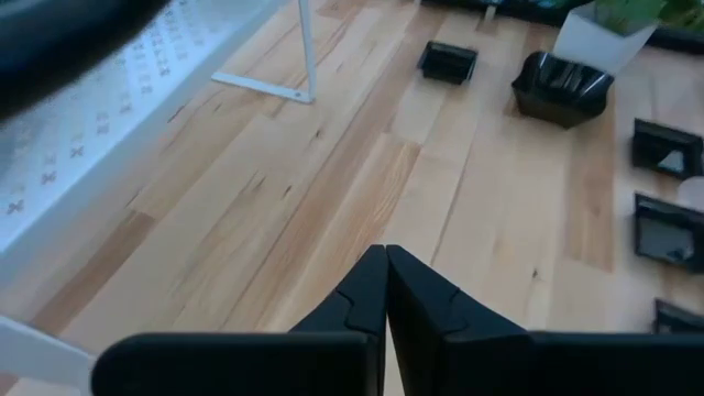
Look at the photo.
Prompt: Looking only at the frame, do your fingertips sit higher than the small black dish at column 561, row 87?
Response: No.

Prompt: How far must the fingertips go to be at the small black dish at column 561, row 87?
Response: Distance is 14.8 inches.

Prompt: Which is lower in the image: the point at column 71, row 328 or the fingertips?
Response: In the image, the point at column 71, row 328 appears lower than the fingertips.

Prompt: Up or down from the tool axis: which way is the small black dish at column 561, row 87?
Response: Move up.

